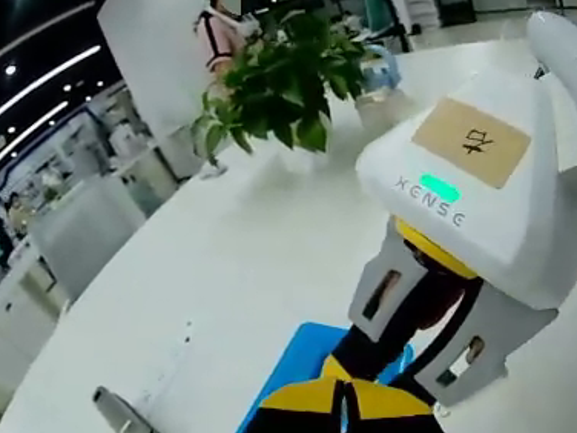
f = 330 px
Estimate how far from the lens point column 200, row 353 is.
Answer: 0.431 m.
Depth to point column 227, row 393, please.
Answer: 0.356 m.
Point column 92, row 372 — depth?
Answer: 0.502 m.
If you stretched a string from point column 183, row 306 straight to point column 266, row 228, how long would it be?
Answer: 0.216 m.
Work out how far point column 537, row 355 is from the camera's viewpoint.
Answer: 0.214 m.
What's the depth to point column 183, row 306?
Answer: 0.539 m.
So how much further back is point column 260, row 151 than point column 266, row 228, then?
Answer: 0.382 m.
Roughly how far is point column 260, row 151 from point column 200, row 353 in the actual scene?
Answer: 0.700 m.
